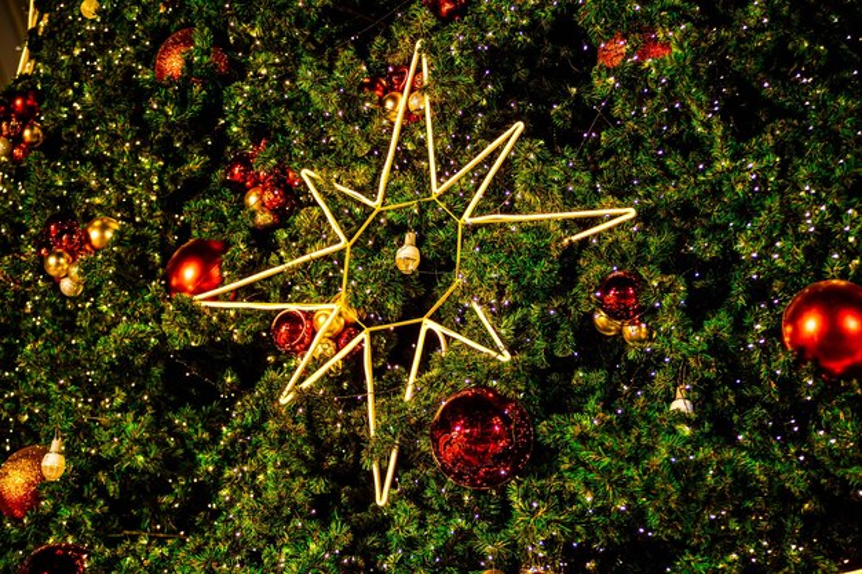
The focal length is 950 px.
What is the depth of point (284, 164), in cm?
241.1
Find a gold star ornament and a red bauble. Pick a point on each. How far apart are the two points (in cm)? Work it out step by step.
Gold star ornament: pixel (405, 264), depth ≈ 194.9 cm
Red bauble: pixel (481, 438), depth ≈ 178.6 cm
Difference across the image ≈ 36.0 cm
Depth difference = 194.9 − 178.6 = 16.3 cm
Total distance = √(difference across the image² + depth difference²) = √(36.0² + 16.3²) = 39.5 cm
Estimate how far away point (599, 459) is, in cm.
182.2
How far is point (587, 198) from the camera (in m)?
2.05
